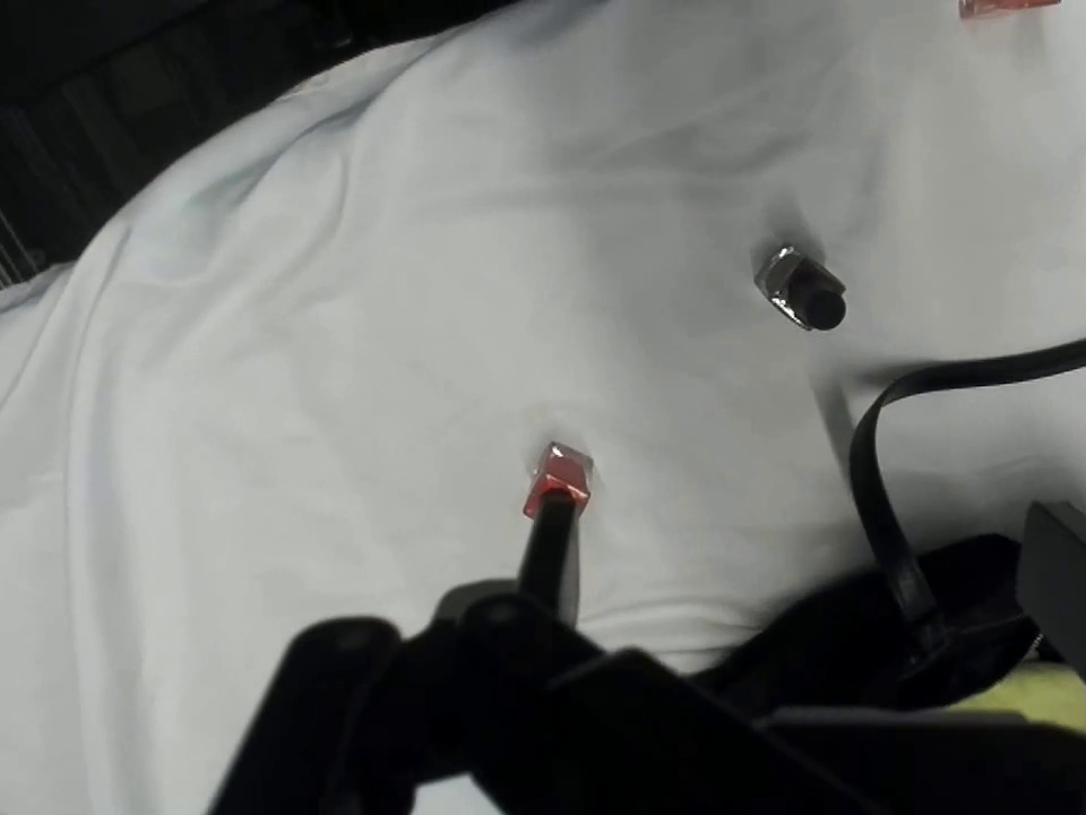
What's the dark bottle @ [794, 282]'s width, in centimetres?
2.9 centimetres wide.
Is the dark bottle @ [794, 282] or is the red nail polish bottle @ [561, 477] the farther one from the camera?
The red nail polish bottle sits farther back.
